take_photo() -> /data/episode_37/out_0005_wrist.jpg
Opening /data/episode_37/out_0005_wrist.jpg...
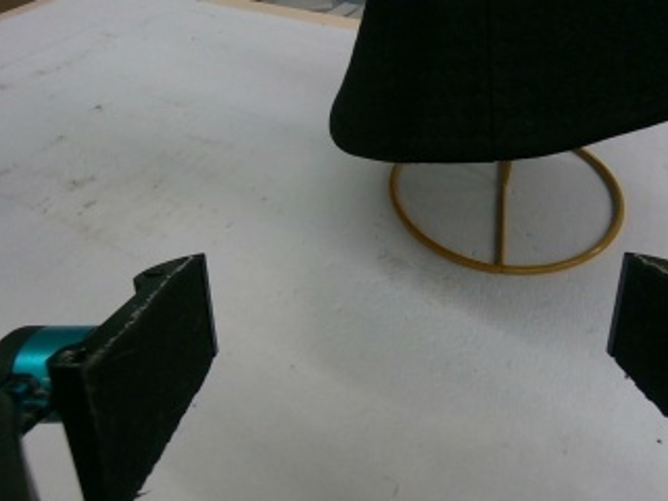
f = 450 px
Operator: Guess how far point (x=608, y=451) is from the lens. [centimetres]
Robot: 18.6 cm
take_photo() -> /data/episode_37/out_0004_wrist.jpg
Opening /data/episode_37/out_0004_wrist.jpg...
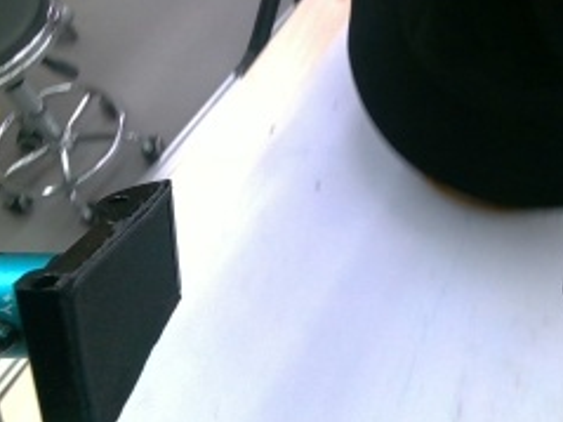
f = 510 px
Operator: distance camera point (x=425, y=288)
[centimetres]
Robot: 38.7 cm
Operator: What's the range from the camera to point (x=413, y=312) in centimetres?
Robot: 38.0 cm
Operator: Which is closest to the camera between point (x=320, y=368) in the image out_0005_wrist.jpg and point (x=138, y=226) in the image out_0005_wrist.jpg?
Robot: point (x=320, y=368) in the image out_0005_wrist.jpg
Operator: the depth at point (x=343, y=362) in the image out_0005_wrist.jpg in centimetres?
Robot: 22.8 cm
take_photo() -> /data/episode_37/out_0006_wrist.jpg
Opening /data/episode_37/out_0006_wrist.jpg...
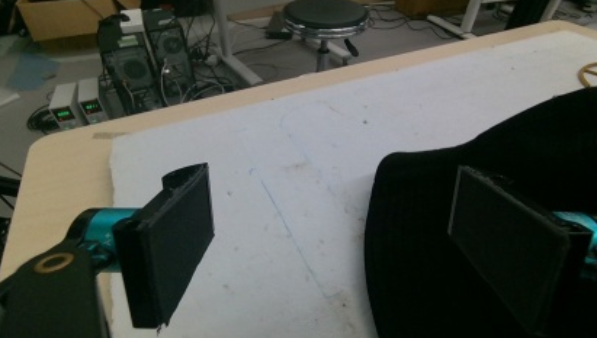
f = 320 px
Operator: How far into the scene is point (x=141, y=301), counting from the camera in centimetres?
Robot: 6.7 cm
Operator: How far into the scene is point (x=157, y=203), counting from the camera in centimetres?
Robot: 7.4 cm
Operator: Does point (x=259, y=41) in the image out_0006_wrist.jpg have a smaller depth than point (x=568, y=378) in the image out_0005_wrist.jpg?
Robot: no
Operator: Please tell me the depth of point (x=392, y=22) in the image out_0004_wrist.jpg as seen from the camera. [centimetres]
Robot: 34.7 cm
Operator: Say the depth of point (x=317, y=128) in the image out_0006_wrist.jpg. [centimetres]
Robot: 35.6 cm
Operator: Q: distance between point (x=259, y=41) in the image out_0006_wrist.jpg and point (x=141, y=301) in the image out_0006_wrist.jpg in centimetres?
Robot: 219.7 cm
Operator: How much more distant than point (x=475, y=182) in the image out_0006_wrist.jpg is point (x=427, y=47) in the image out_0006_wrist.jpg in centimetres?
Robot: 190.7 cm
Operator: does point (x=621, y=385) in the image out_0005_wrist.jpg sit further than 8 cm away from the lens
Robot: yes
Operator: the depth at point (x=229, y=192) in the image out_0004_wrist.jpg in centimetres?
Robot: 46.2 cm
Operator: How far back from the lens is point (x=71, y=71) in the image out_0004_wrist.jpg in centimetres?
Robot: 97.9 cm
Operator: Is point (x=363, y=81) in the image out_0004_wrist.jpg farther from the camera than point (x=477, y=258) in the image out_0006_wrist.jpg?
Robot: yes
